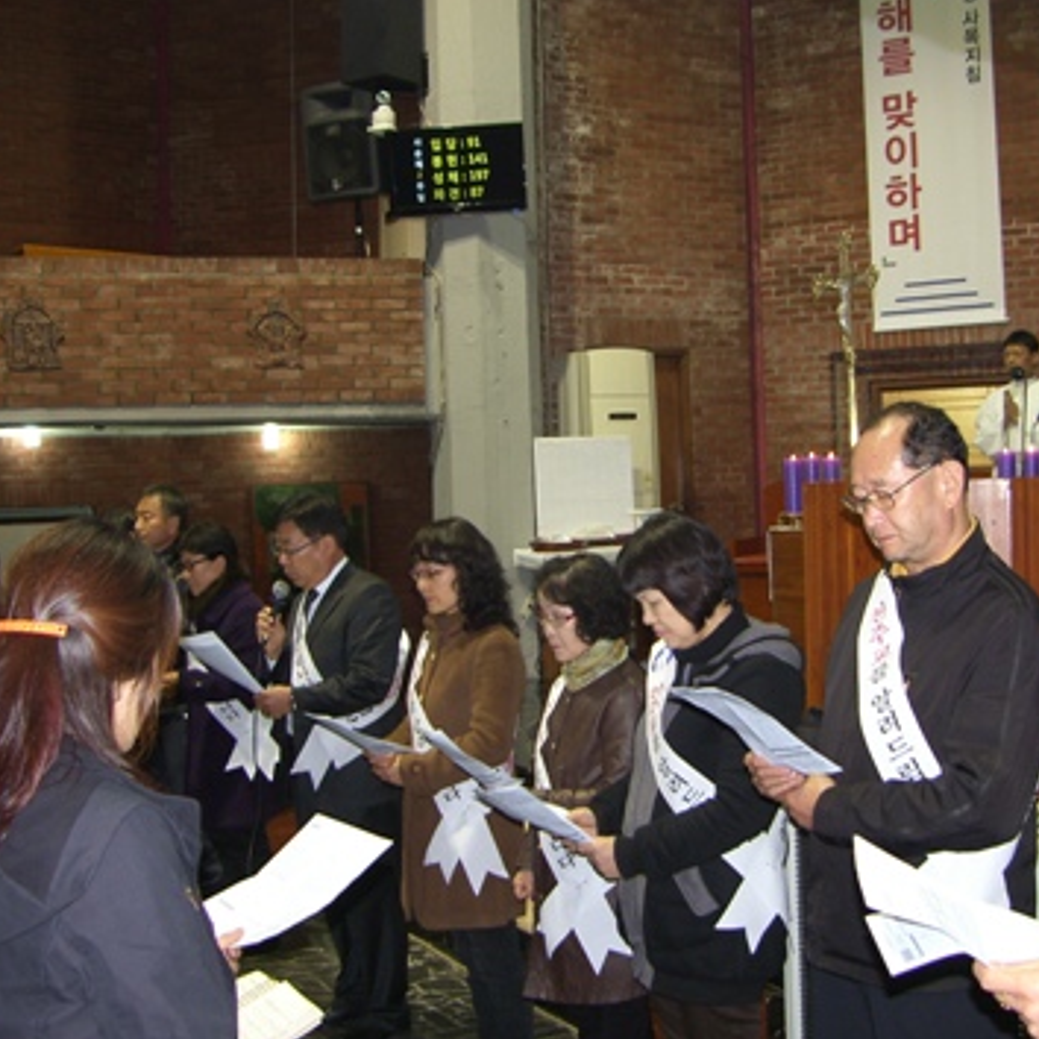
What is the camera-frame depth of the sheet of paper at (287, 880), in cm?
200.0
